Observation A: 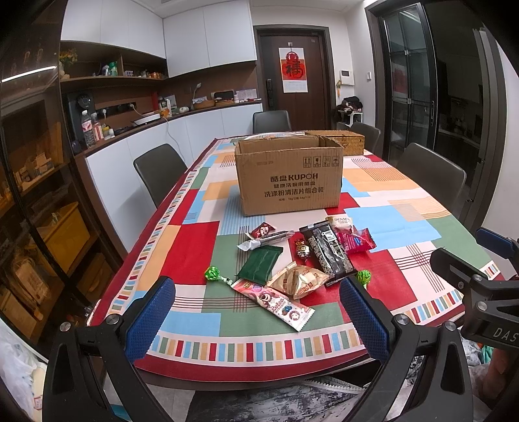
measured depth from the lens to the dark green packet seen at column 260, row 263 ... 32.4 cm
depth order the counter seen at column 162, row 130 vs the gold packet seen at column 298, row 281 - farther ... the counter
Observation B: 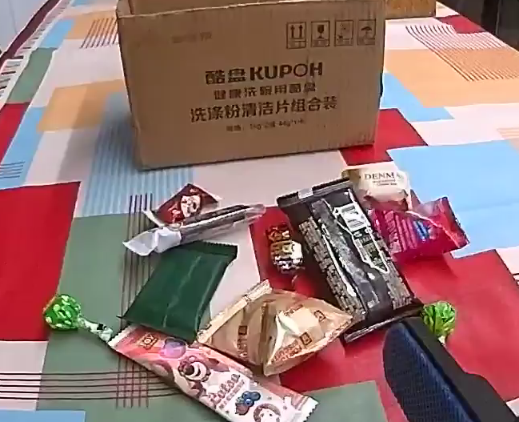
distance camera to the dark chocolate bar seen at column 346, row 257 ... 32.8 cm
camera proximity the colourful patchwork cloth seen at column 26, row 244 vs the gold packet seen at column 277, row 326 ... the gold packet
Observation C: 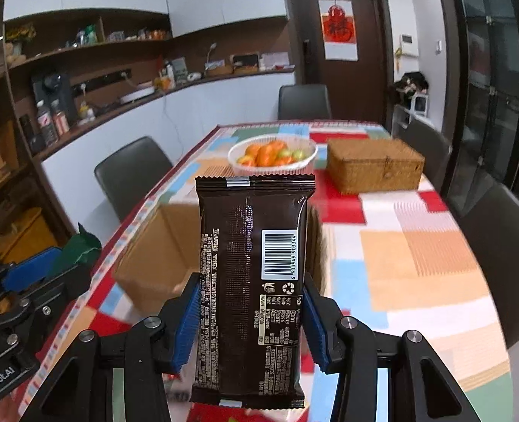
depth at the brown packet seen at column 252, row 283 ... 9.9 cm
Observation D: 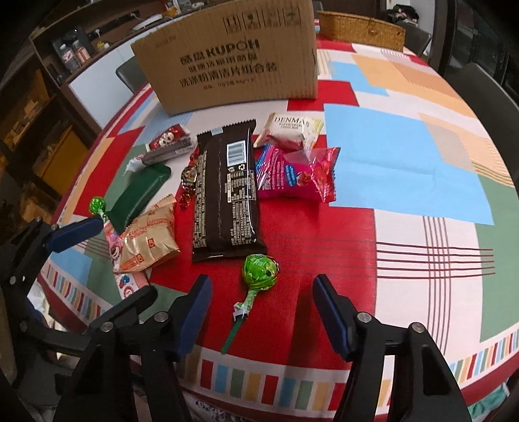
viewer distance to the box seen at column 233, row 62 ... 18.0 cm
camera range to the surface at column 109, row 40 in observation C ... 99.8 cm
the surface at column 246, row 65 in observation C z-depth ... 181.3 cm
